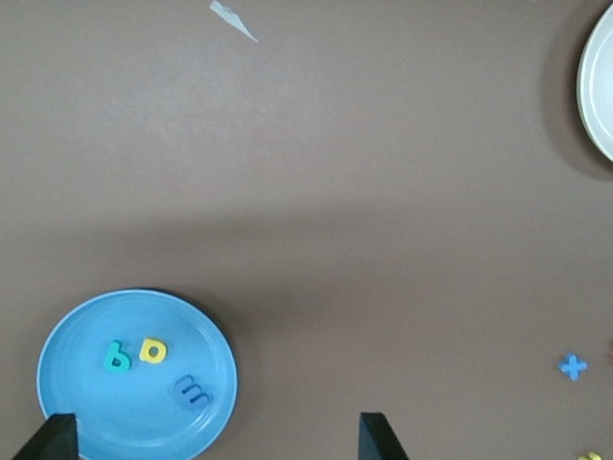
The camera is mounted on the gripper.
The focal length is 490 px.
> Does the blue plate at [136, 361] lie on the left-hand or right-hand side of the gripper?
Left, as far as I can tell.
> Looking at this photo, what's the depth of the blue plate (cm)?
50.3 centimetres or so.
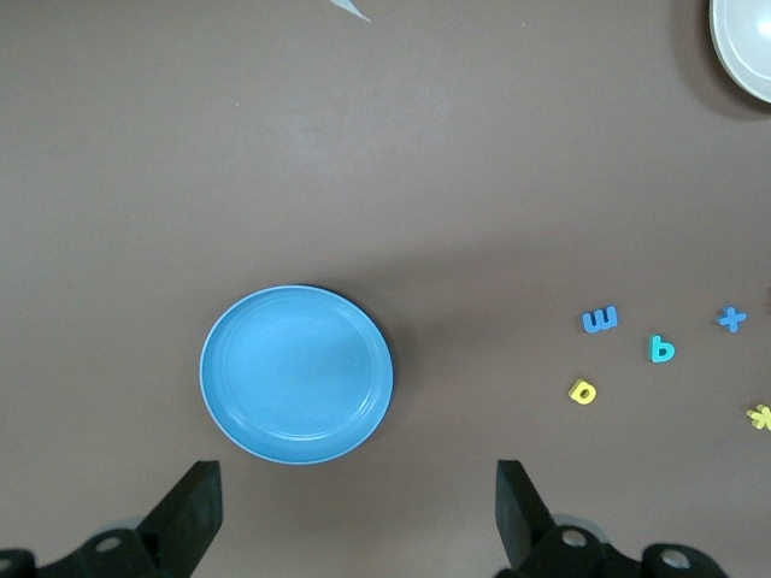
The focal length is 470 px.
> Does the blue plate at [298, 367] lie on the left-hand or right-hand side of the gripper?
Left, as far as I can tell.
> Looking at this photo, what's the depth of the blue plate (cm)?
49.9 centimetres or so.
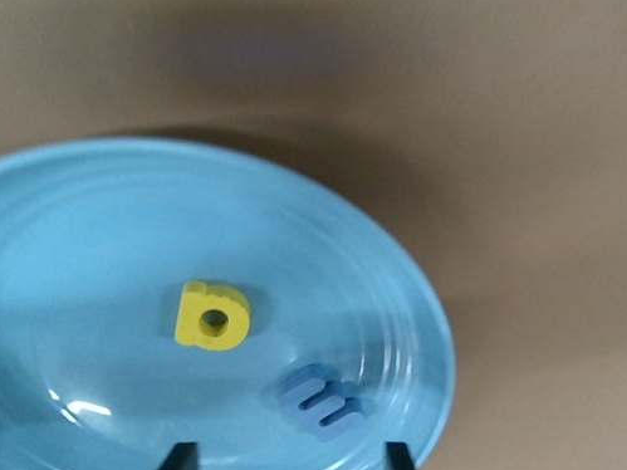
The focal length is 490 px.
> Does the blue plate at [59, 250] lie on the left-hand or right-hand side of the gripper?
Left, as far as I can tell.
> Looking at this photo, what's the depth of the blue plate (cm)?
15.8 centimetres or so.
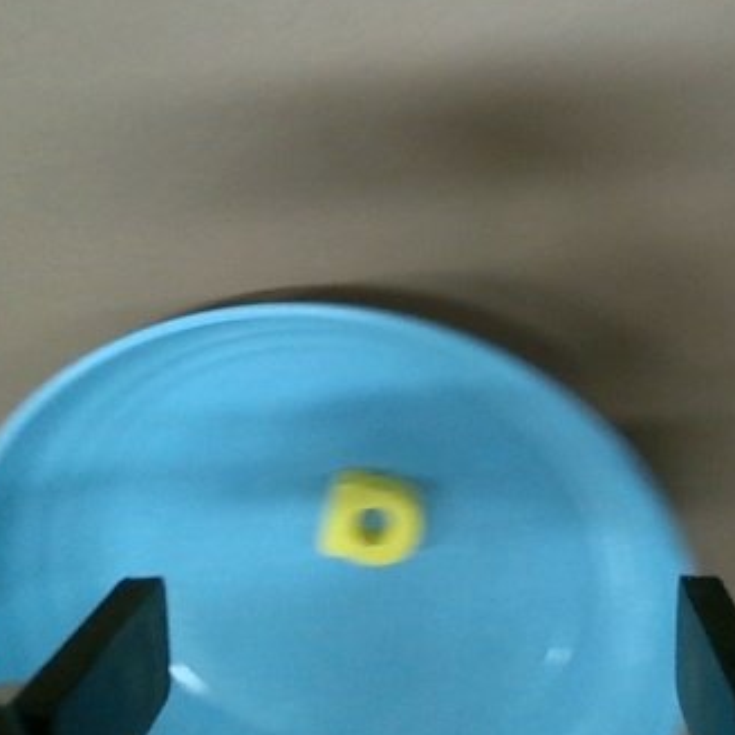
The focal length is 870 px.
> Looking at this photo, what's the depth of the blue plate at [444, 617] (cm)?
24.7 centimetres or so.
